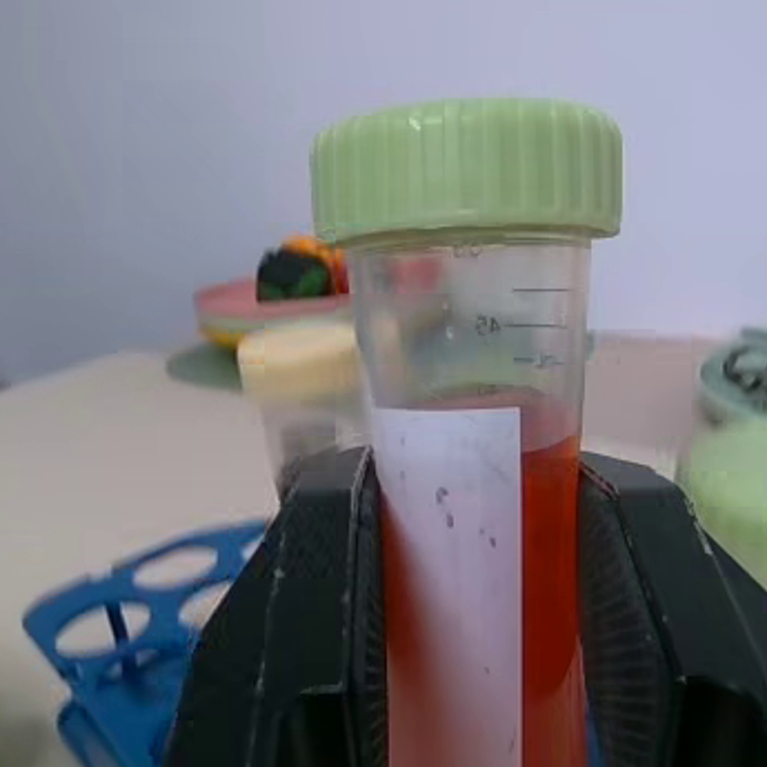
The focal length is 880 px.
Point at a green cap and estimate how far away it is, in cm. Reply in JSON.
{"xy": [439, 165], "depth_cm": 7.7}
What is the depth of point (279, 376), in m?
0.225
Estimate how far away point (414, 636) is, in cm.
9.4
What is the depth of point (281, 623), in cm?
6.9
